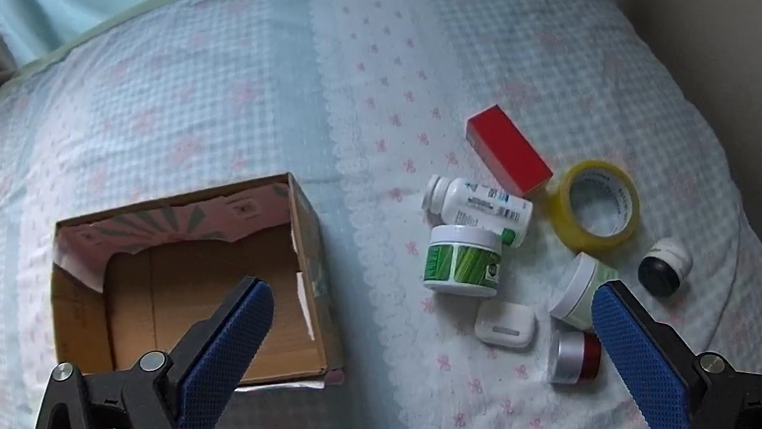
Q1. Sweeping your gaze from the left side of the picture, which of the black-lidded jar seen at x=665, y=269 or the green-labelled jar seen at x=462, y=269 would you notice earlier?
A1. the green-labelled jar

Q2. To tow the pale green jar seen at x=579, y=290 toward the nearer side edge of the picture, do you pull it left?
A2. no

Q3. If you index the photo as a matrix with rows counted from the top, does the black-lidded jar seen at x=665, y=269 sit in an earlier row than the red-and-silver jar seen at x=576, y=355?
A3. yes

